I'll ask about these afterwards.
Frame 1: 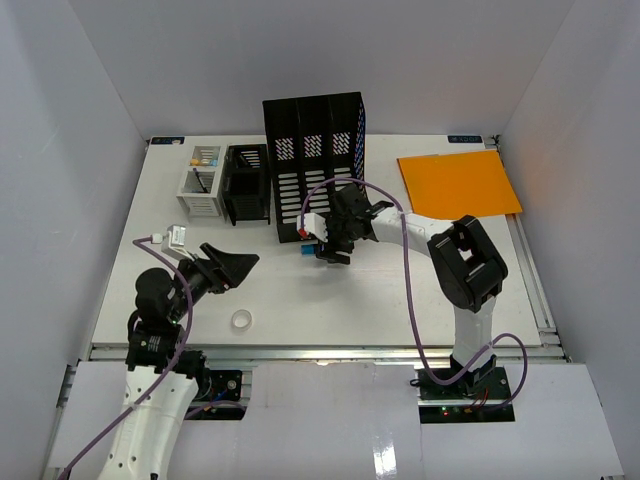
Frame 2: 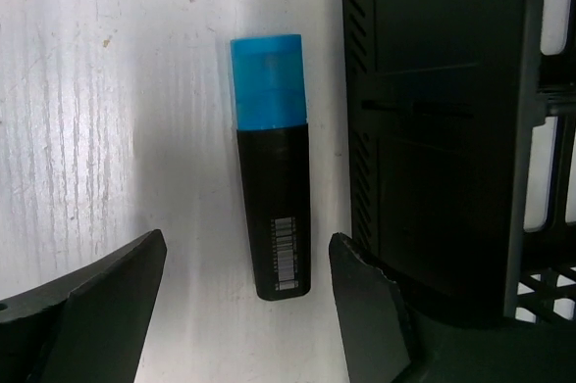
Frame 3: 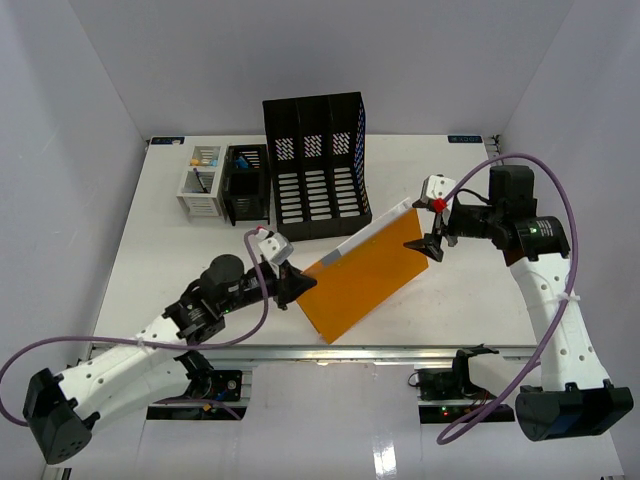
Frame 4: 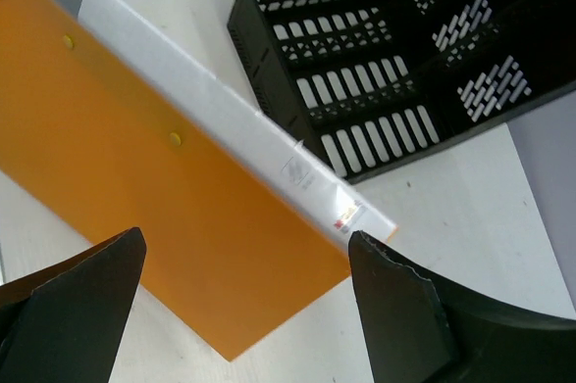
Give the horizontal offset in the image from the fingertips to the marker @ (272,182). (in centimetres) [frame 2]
1.0 cm to the right
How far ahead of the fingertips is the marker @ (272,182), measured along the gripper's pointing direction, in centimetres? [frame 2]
1.5 cm
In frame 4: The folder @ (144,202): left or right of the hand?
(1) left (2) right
1
